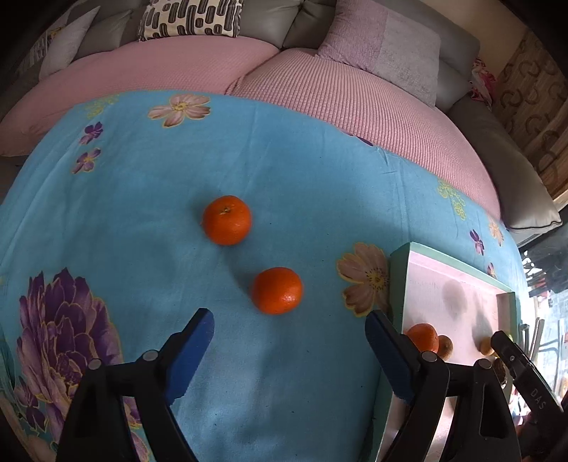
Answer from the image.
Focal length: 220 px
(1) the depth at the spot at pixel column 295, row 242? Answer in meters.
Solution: 0.184 meters
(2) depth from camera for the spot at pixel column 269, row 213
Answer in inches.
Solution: 7.4 inches
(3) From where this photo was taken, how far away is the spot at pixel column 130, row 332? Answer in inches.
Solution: 4.8 inches
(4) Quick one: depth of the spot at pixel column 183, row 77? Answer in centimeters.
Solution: 27.9 centimeters
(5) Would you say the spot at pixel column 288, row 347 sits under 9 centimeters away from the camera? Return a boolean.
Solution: false
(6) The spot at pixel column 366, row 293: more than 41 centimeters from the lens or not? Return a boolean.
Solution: false
